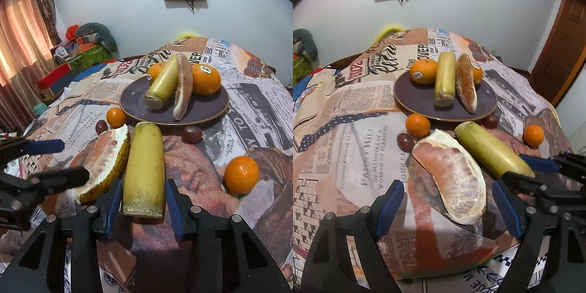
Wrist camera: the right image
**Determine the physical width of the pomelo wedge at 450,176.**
4.9 centimeters.

